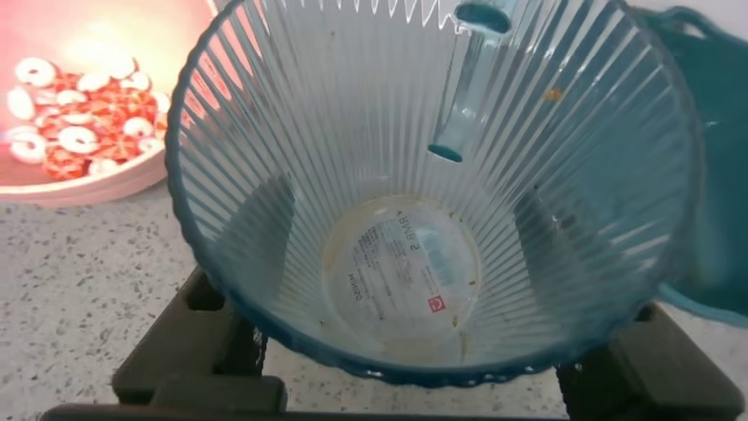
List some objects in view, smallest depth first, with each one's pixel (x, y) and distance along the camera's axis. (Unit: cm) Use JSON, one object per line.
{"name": "pink bowl", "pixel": [74, 35], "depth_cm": 20.6}
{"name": "teal plastic basket", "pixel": [713, 62], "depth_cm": 27.8}

